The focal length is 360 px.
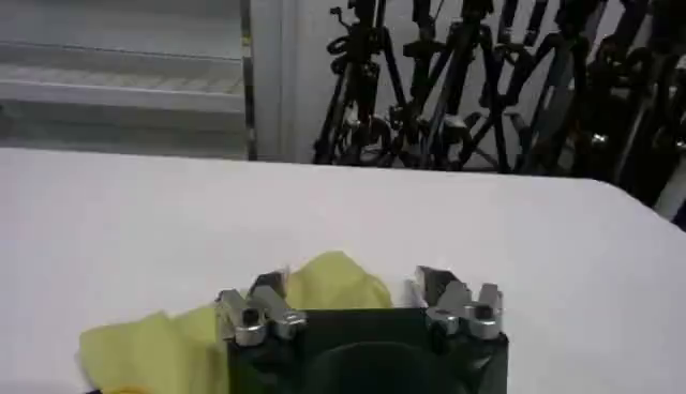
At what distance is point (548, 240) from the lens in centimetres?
28.9

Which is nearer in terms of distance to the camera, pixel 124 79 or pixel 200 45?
pixel 124 79

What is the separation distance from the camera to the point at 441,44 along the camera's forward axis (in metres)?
0.854

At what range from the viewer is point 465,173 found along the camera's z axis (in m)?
0.385

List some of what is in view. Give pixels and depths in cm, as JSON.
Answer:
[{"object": "yellow cloth", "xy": [332, 284], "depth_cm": 22.0}]

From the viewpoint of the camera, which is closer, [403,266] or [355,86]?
[403,266]

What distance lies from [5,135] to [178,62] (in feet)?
2.149

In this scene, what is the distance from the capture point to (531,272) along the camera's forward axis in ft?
0.826

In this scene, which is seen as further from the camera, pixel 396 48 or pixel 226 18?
pixel 396 48

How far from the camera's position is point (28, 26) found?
1.022m

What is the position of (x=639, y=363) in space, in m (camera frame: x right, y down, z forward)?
(0.160, 0.087, 0.192)

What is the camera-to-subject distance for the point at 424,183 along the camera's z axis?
1.180ft

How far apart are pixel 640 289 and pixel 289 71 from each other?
48.27 inches

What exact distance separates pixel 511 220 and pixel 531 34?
0.991 metres

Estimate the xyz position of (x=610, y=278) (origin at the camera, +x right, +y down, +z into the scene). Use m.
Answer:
(0.190, 0.054, 0.253)

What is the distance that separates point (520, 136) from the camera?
3.608ft

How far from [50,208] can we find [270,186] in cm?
17.0

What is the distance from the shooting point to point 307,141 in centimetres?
140.1
